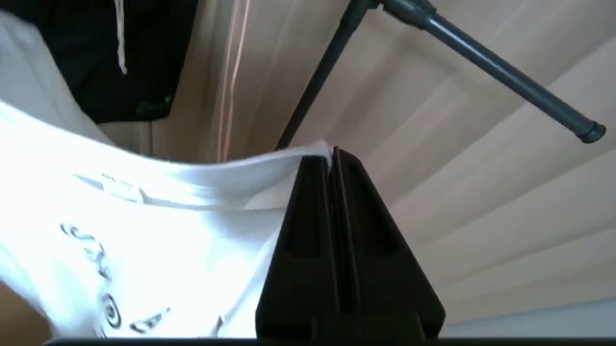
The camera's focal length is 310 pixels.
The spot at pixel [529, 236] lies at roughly 81.5 centimetres from the camera.
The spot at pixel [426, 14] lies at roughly 32.1 centimetres from the camera.
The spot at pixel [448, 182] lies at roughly 79.0 centimetres from the camera.
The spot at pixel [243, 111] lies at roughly 92.3 centimetres from the camera.
